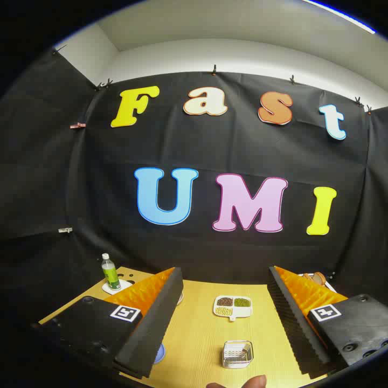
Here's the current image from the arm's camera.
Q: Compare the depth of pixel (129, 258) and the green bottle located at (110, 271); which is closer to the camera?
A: the green bottle located at (110, 271)
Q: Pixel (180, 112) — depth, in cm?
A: 83.2 cm
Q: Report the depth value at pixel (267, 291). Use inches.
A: 25.9 in
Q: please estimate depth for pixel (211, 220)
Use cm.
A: 82.9 cm
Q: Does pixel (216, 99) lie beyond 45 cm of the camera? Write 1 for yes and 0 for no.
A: 1
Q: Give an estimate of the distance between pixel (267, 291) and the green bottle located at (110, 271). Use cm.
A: 73.0 cm
